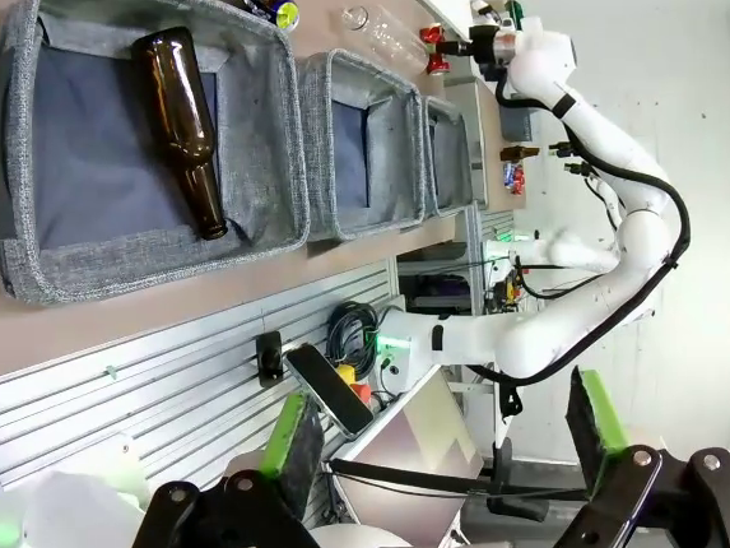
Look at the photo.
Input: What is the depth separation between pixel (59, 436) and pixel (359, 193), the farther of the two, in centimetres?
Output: 30.9
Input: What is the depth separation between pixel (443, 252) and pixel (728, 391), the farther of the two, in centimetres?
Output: 82.6
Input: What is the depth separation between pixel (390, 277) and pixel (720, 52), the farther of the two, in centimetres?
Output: 114.4
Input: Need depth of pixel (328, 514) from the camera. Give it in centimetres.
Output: 83.4
